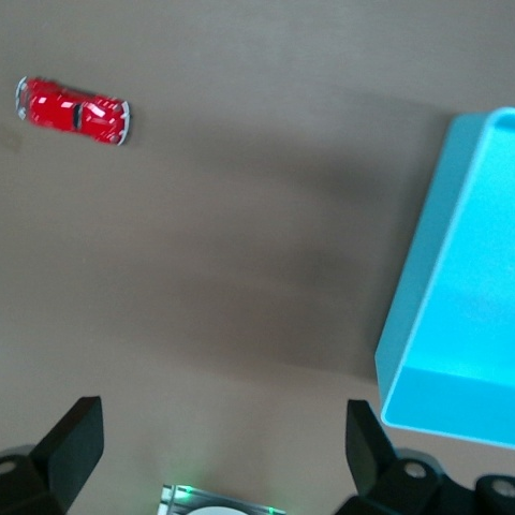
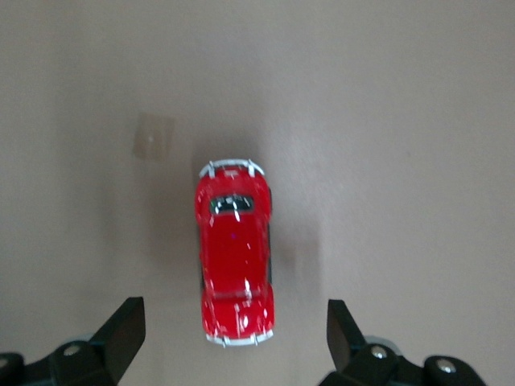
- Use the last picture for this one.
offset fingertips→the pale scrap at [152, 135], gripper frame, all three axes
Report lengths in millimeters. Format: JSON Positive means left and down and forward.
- {"left_mm": 56, "down_mm": -93, "forward_mm": 43}
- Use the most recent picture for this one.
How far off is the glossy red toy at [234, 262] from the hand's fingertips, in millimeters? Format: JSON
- {"value_mm": 24}
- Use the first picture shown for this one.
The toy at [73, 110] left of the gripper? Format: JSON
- {"value": true}
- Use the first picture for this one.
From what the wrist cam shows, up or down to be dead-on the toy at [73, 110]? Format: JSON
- {"value": "up"}
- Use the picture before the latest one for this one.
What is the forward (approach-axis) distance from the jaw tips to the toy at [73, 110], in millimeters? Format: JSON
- {"value_mm": 265}
